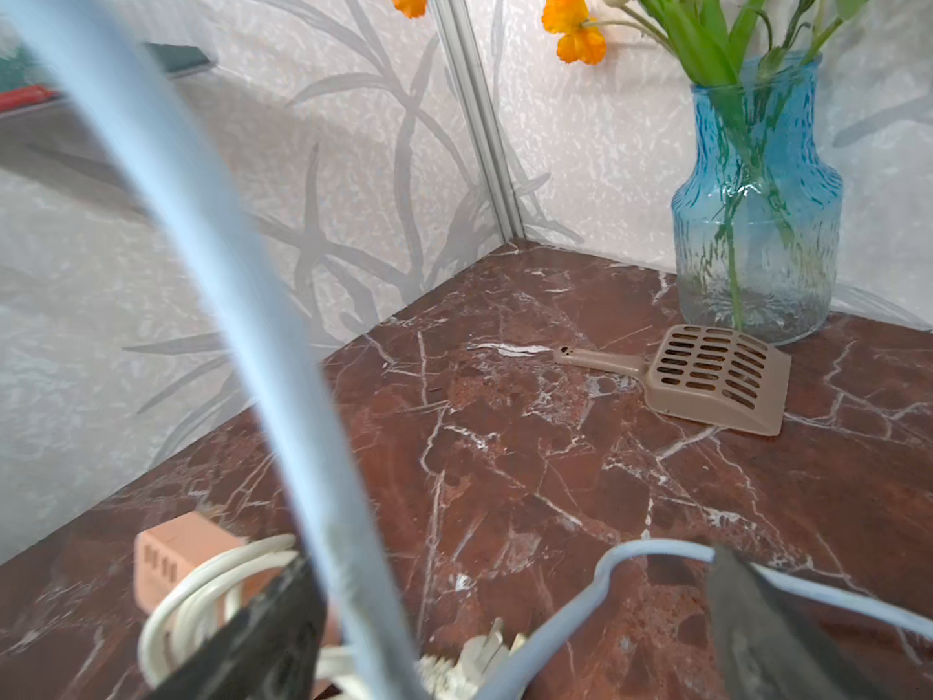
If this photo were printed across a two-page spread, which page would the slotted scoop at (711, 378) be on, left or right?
right
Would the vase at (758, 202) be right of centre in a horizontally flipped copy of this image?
no
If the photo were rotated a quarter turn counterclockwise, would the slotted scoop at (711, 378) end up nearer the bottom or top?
top
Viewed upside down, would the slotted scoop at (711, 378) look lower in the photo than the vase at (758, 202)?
no
